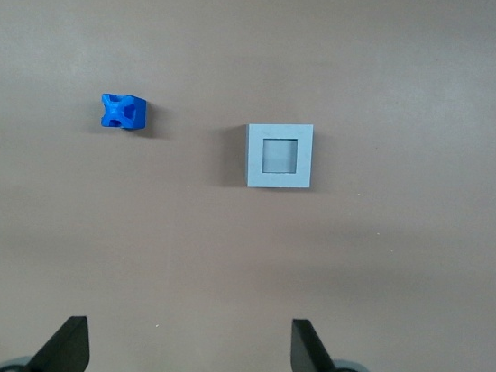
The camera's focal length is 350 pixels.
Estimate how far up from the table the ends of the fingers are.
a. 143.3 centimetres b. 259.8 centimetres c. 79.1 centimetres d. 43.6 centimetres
d
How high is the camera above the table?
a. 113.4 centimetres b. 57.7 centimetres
b
